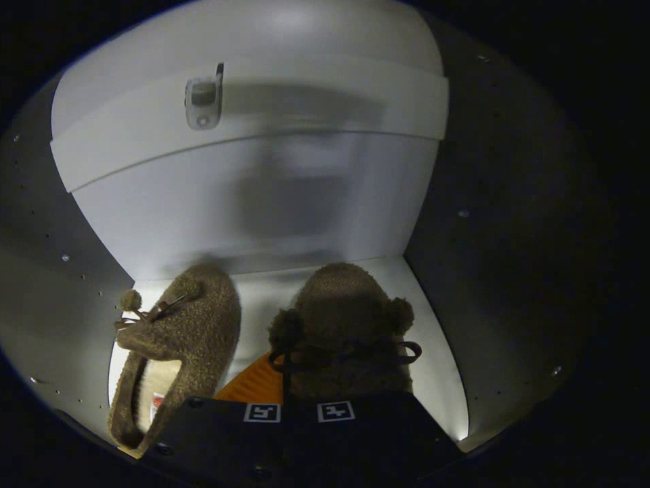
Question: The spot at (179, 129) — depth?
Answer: About 108 millimeters

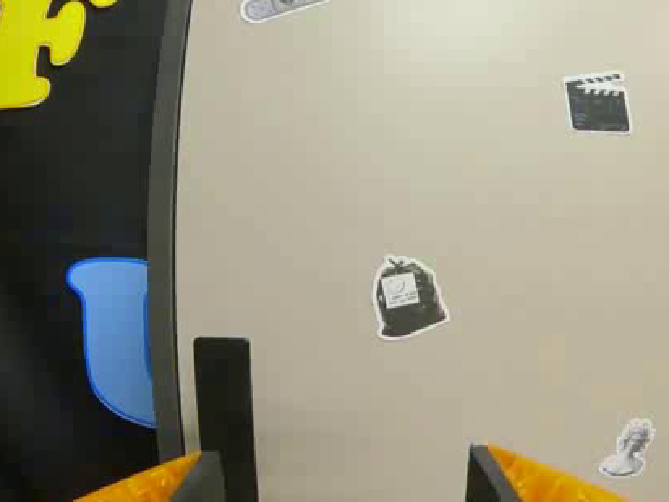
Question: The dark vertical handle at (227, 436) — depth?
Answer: About 280 millimeters

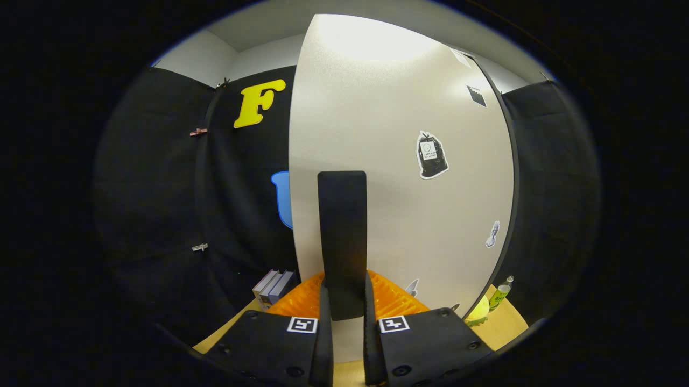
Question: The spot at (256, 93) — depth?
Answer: About 654 millimeters

